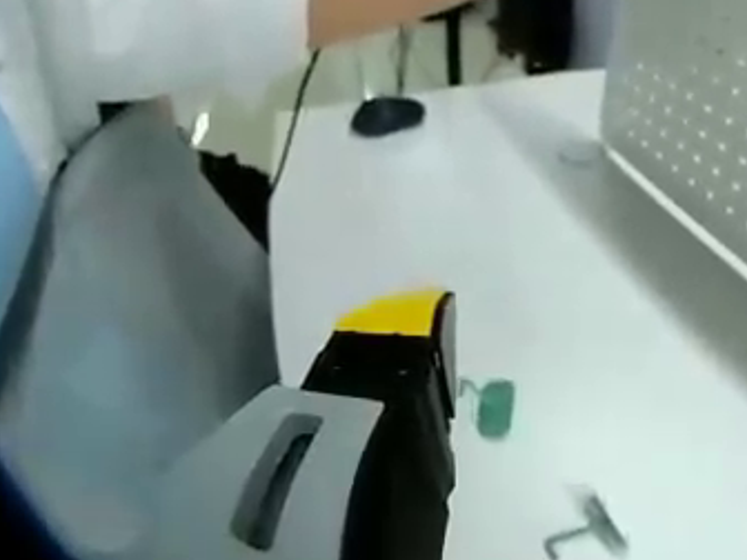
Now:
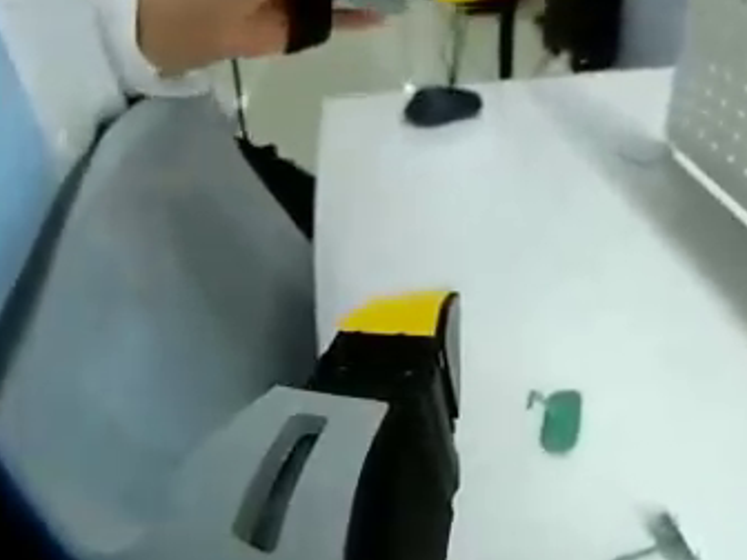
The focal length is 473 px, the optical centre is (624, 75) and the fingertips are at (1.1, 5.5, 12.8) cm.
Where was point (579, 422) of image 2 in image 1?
[513, 410]
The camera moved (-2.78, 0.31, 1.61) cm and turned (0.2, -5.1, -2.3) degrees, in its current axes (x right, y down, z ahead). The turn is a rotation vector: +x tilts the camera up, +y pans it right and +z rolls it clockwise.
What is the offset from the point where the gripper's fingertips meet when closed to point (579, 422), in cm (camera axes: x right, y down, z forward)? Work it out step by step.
In image 1: (513, 410)
Lens distortion: too large to triangulate
Depth by eye ≈ 22.1 cm
Right of the camera ≈ -2.6 cm
Down from the camera ≈ 20.3 cm
From the fingertips = (right, down, depth) - fingertips = (-2.6, 20.3, 22.1) - (1.1, 5.5, 12.8) = (-3.7, 14.8, 9.3) cm
Between the fingers? no
